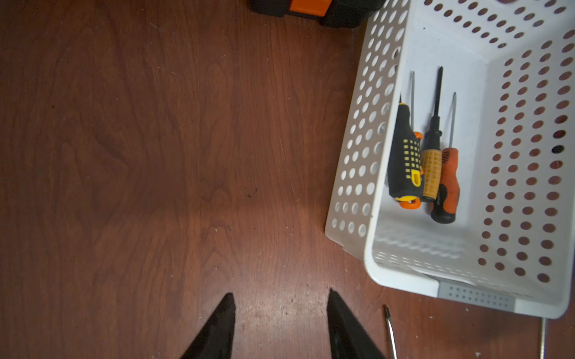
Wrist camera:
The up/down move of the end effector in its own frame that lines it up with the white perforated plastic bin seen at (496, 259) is 3.4 inches down.
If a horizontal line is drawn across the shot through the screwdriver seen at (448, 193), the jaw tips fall below it.
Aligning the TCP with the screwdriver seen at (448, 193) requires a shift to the right.
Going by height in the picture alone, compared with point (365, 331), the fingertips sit higher.
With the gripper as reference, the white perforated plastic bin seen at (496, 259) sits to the right.
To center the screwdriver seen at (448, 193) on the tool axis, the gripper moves 7.4 inches right and 1.0 inches down.
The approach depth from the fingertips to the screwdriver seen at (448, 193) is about 5.3 inches.
